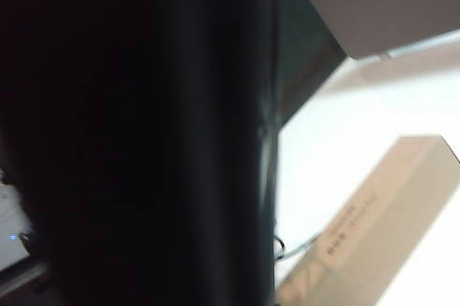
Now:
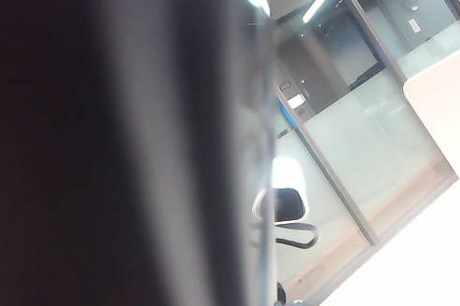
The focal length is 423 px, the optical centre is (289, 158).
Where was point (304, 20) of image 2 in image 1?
out of view
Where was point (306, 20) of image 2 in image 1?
out of view
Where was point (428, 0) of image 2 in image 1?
out of view
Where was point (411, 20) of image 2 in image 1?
out of view
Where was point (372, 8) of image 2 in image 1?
out of view
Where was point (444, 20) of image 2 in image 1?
out of view
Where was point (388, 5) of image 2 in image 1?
out of view
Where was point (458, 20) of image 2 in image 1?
out of view
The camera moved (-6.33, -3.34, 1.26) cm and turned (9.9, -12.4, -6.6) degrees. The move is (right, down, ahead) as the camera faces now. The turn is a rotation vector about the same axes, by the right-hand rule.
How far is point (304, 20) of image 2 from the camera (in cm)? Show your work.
Same point in image 1: out of view, so can't triangulate
Depth by eye ≈ 356.7 cm
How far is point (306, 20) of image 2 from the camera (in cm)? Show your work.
Same point in image 1: out of view, so can't triangulate
Depth by eye ≈ 357.0 cm
